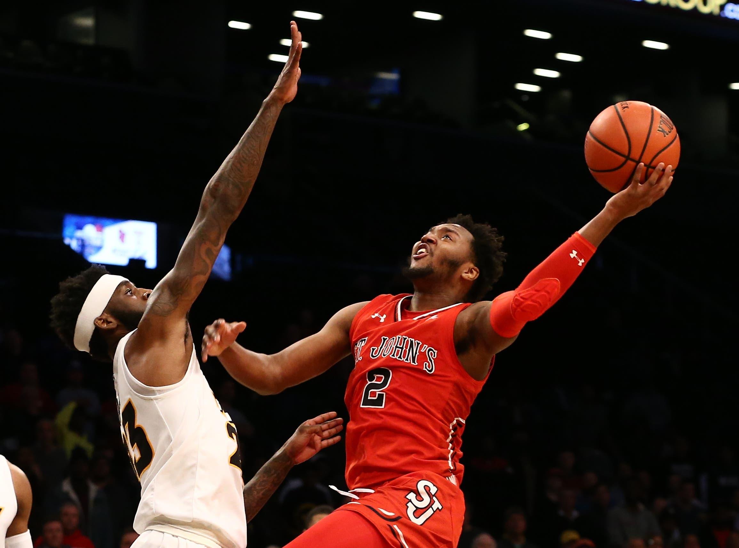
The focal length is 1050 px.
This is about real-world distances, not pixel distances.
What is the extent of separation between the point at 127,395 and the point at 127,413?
8 centimetres

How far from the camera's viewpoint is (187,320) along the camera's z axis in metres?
3.97

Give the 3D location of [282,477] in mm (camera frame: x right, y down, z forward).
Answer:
(-371, 870, 4484)

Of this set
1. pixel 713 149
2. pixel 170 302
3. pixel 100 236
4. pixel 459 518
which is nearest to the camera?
pixel 170 302

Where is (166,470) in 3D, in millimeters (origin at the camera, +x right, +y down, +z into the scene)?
(-718, 692, 3709)

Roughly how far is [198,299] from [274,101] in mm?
9091

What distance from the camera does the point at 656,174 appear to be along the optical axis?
4457 mm

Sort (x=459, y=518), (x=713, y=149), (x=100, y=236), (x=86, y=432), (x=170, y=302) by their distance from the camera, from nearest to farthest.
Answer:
(x=170, y=302) → (x=459, y=518) → (x=86, y=432) → (x=100, y=236) → (x=713, y=149)

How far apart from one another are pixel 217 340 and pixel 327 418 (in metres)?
0.80

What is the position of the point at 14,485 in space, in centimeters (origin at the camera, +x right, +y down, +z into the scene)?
(-153, 91, 452)

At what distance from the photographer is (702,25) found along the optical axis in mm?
17016

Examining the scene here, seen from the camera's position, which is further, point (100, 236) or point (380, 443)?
point (100, 236)

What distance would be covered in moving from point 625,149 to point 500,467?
23.7 ft

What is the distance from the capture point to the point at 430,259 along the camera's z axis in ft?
15.8

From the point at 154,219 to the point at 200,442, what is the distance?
37.0ft

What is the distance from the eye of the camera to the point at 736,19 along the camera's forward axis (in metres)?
16.8

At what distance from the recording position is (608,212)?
14.4 feet

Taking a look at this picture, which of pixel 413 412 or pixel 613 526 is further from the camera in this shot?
pixel 613 526

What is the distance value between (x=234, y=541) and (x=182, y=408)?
0.51 m

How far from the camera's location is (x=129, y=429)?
386 centimetres

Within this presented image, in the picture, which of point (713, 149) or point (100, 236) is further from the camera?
point (713, 149)

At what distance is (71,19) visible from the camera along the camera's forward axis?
17672 mm

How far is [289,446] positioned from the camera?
4.52 meters
